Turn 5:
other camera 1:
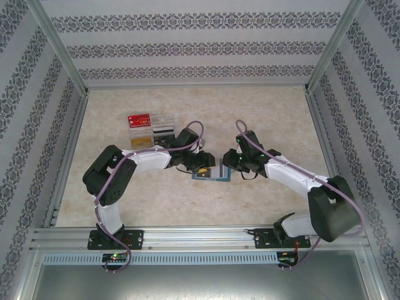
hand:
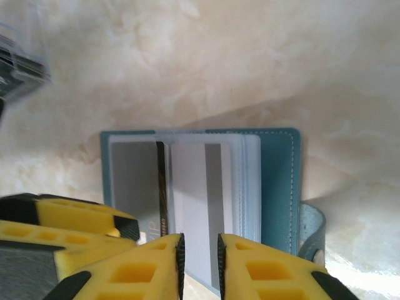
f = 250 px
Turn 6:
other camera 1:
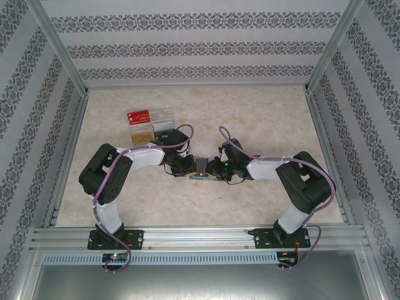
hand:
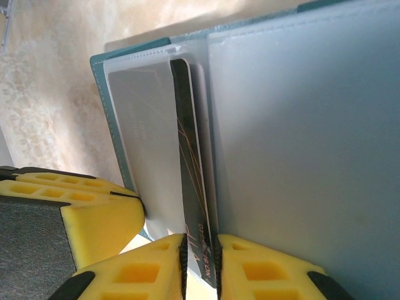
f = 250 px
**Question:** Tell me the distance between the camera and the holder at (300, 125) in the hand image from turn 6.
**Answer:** About 2 inches.

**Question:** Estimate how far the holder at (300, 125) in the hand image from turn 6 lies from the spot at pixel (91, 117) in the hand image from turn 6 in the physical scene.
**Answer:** About 6 inches.

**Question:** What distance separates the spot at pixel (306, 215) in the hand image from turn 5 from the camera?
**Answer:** About 5 inches.

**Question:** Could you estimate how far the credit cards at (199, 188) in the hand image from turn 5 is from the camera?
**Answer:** About 6 inches.

